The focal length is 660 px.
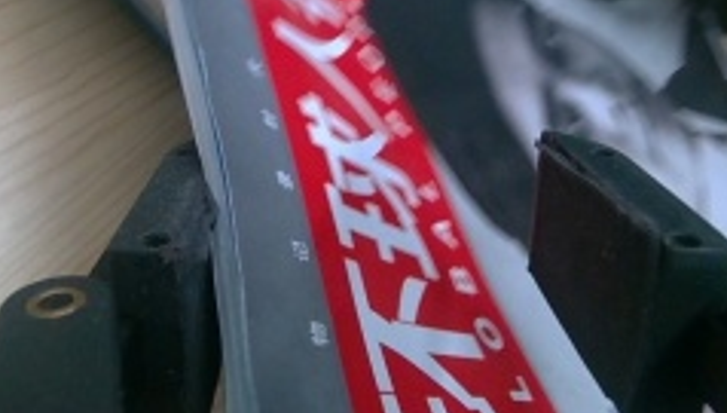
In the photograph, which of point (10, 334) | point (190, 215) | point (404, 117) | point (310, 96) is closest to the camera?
point (10, 334)

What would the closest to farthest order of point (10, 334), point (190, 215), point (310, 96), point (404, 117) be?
1. point (10, 334)
2. point (190, 215)
3. point (310, 96)
4. point (404, 117)

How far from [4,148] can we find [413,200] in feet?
0.34

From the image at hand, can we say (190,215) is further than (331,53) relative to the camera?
No

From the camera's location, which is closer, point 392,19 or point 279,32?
point 279,32

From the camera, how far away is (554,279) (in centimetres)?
9.9

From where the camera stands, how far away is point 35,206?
161 mm

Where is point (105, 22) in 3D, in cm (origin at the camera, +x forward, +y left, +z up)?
(19.0, 7.8, 5.5)

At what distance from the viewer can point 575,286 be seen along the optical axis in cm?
9.3

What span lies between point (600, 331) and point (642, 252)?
1.5cm

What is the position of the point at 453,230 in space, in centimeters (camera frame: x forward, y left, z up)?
(16.0, -2.1, -0.5)

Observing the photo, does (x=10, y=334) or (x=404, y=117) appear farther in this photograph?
(x=404, y=117)

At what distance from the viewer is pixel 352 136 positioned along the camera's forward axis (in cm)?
15.1

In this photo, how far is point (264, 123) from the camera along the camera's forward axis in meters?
0.12

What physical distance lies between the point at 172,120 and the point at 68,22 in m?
0.04

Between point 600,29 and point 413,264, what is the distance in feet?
0.47

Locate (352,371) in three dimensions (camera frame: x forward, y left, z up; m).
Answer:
(0.101, 0.002, -0.024)

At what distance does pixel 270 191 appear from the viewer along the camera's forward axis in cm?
10.4

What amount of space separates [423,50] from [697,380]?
0.13 meters

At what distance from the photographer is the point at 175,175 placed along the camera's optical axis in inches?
3.55

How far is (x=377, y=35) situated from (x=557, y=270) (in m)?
0.10

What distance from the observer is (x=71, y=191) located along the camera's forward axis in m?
0.17

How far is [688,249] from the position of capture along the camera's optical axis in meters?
0.07
